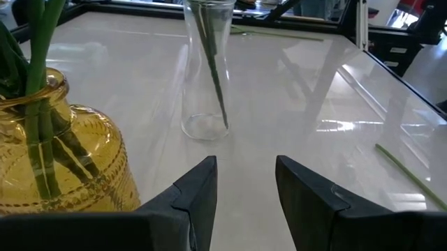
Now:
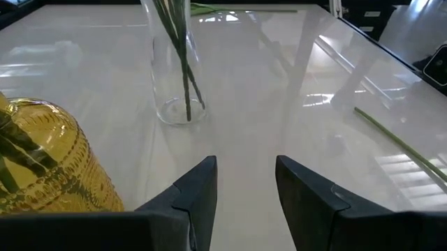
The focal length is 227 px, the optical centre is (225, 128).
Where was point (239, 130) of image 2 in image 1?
[257, 151]
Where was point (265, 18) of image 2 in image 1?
[291, 43]
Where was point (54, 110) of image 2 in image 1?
[101, 118]
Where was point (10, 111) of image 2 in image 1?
[71, 118]
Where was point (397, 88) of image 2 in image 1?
[416, 124]
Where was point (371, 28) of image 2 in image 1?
[396, 63]
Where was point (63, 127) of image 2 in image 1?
[109, 135]
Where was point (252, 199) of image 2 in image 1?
[265, 222]
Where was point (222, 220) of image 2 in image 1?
[235, 239]
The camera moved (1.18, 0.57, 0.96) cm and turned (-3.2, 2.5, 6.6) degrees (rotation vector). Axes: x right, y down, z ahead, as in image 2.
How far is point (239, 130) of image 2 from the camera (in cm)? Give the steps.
Match in image 1: (257, 151)
Lens distortion: small
Without the rotation = (257, 151) rotated by (3.2, -2.5, -6.6) degrees = (249, 135)
Shift in x = 249 − 239 = 10 px
Pixels from centre = 249 − 225 = 24 px
Depth = (focal length × move right − pixels from centre × move ahead) / shift = (227 × 1.18 − 24 × 0.96) / 10 = (267.86 − 23.04) / 10 = 244.82 / 10 = 24.5 cm
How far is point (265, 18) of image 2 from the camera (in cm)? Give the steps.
Match in image 1: (291, 43)
Lens distortion: small
Without the rotation = (291, 43) rotated by (3.2, -2.5, -6.6) degrees = (271, 23)
Shift in x = 271 − 265 = 6 px, too small to triangulate
Depth ≈ 52.7 cm
